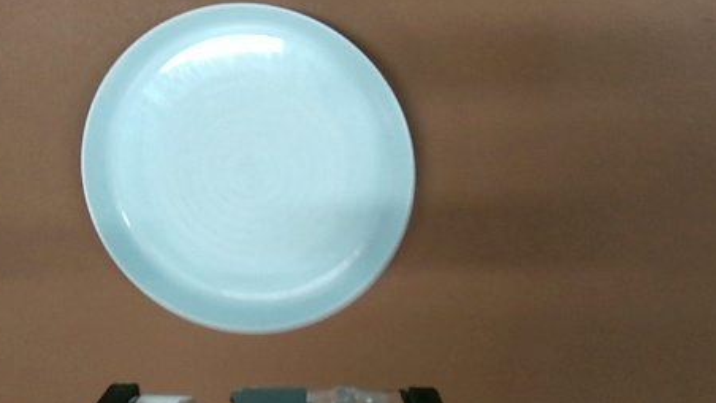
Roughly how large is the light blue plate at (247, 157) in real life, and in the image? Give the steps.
True size ~ 18.4 cm
Edge pixels: (83, 168), (414, 168)
Size in pixels = 414 - 83 = 331 px
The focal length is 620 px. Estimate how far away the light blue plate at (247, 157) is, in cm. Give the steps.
Depth = focal length * true size / size in pixels = 620 * 18.4 / 331 = 34.5 cm
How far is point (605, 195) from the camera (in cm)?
34.8
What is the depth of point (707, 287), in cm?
35.8
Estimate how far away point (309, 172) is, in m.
0.348
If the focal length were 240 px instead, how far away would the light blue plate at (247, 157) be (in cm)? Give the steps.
Depth = focal length * true size / size in pixels = 240 * 18.4 / 331 = 13.3 cm
